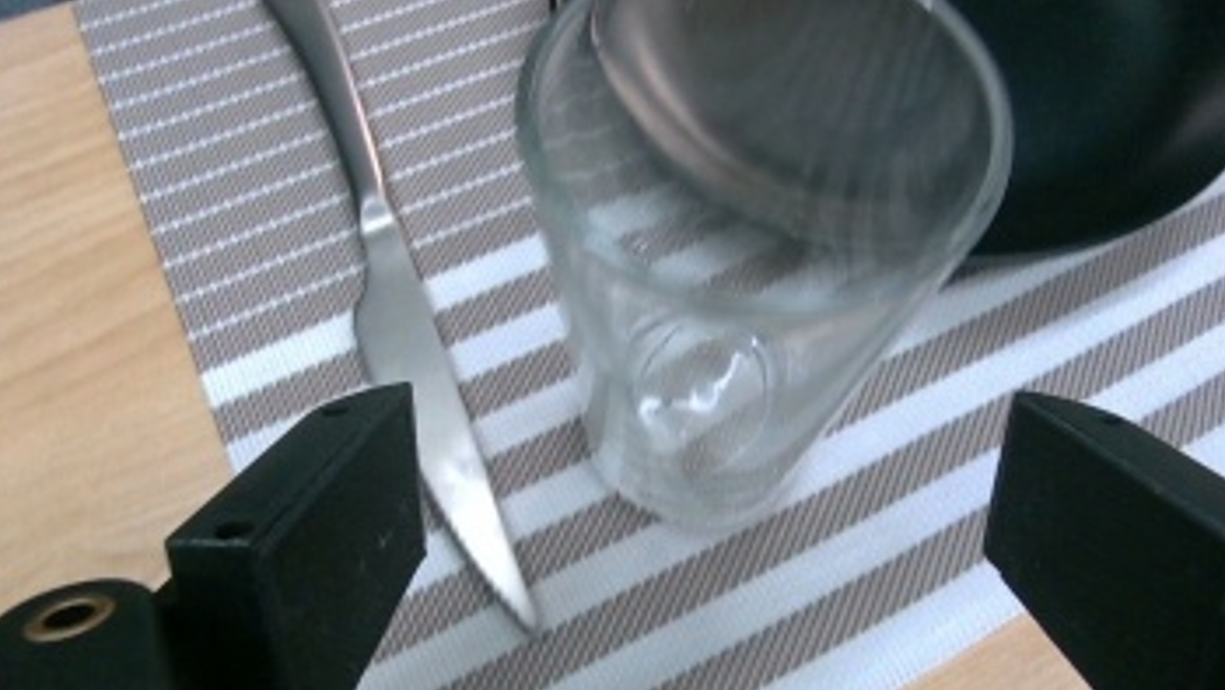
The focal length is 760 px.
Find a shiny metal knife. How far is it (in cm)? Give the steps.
Position in the image: (404, 320)
Edges: (353, 326), (429, 300)
Size in pixels = sqrt((429 - 353)^2 + (326 - 300)^2) = 80 px
Real size ≈ 2.1 cm
Depth = focal length * real size / size in pixels = 760 * 2.1 / 80 = 19.9 cm
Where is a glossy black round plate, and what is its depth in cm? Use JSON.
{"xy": [1121, 96], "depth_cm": 22.3}
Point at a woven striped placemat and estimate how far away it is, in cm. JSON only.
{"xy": [873, 569], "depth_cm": 18.3}
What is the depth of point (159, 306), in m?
0.21
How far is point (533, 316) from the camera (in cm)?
20.7
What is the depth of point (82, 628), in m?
0.06
